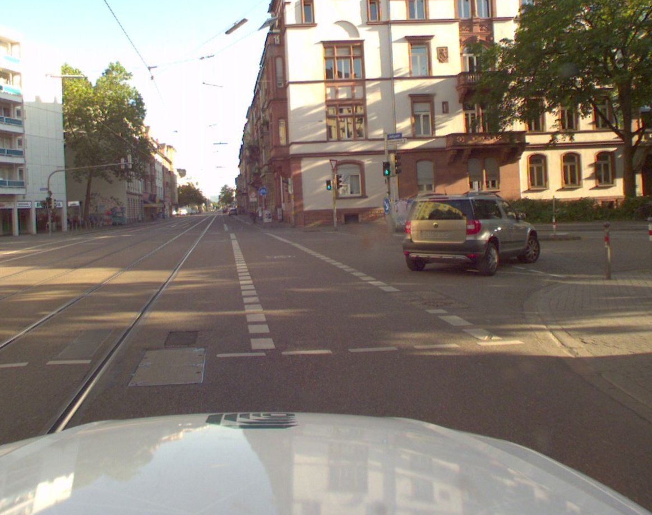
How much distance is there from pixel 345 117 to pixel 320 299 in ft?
98.6

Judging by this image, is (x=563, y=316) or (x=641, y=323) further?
(x=563, y=316)

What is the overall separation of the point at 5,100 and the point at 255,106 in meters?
33.2

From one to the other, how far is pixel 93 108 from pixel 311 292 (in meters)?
67.2

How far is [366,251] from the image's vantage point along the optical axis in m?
17.0

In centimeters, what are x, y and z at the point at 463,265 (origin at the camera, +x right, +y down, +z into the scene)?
(262, 11, 1143)

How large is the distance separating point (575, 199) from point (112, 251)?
28.2 metres

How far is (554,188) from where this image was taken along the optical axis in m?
39.9

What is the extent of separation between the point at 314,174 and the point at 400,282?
26.9 metres

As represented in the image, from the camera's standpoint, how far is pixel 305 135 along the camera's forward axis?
36221 mm

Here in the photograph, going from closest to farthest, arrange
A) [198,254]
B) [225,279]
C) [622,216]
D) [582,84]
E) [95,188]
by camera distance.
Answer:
1. [225,279]
2. [198,254]
3. [582,84]
4. [622,216]
5. [95,188]

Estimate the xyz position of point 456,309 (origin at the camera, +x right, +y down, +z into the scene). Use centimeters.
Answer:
(173, 67, 805)

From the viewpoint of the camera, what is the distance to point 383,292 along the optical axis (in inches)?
375

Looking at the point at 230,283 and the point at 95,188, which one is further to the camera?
the point at 95,188

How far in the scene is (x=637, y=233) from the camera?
20852 millimetres

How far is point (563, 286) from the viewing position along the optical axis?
10015 mm

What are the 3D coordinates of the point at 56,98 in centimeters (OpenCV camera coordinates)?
(-2772, -1594, 5099)

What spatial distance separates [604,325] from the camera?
6873 mm

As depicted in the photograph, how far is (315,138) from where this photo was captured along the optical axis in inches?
1433

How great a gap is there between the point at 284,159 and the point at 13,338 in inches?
1260

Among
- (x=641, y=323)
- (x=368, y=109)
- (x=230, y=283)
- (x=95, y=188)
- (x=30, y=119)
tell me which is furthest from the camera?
(x=95, y=188)

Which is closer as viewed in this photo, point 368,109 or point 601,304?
point 601,304

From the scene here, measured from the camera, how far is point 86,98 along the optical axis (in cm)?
5390
